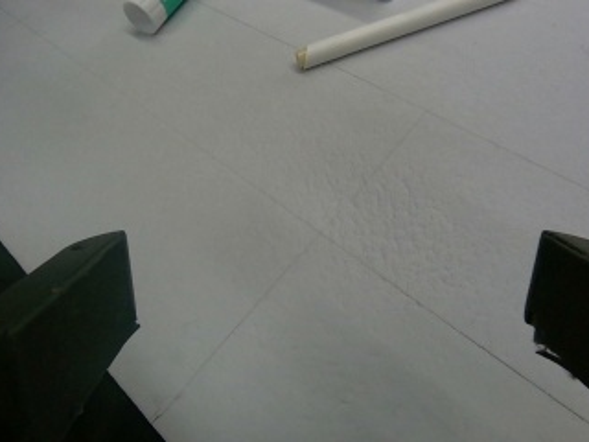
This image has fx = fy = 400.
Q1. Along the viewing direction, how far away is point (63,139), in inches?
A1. 9.6 inches

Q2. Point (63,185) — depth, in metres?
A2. 0.228 metres

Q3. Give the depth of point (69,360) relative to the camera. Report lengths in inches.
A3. 2.6 inches

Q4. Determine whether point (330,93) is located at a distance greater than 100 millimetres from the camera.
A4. yes

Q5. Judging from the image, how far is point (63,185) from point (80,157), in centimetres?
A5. 1.9 centimetres

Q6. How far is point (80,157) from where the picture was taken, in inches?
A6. 9.3 inches

